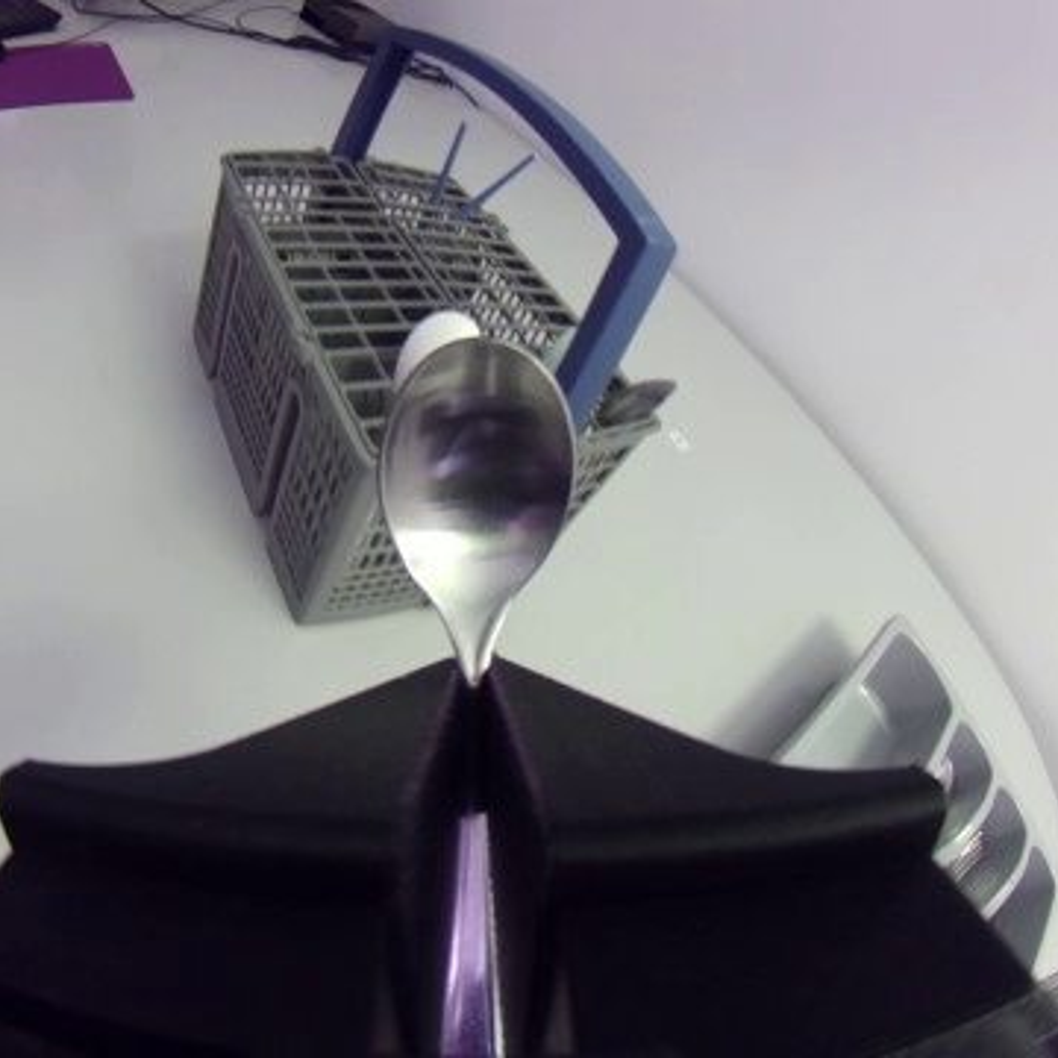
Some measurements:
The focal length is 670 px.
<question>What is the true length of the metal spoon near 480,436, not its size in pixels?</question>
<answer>around 4cm</answer>
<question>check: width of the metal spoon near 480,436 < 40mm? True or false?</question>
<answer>true</answer>
